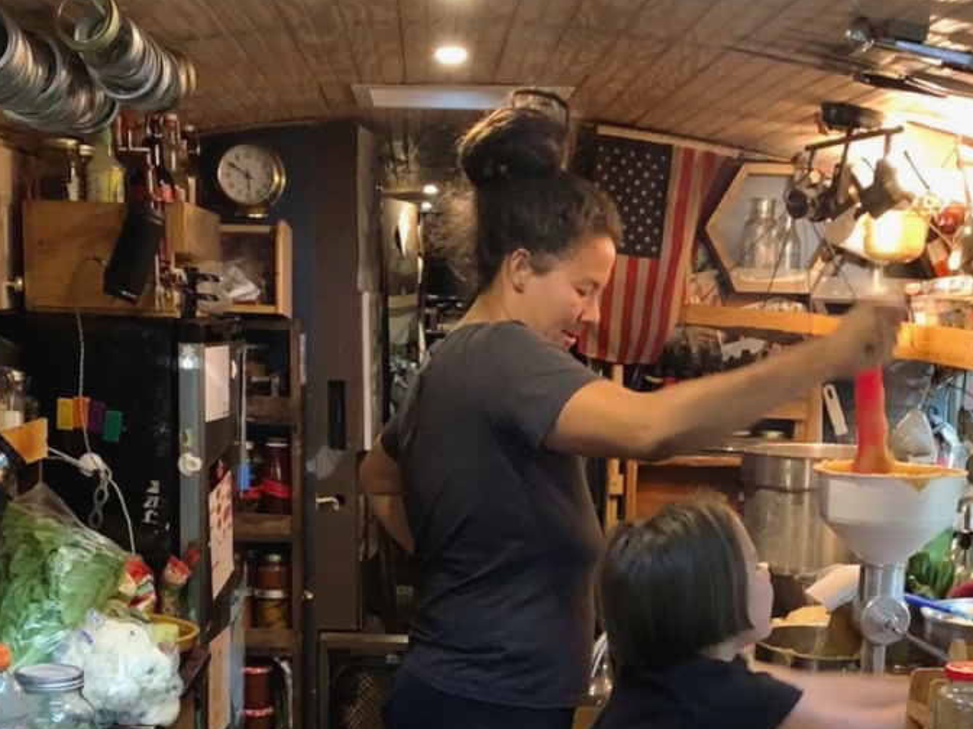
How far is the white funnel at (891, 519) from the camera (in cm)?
209.8
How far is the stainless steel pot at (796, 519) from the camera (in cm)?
309.4
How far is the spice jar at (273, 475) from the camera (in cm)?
375.6
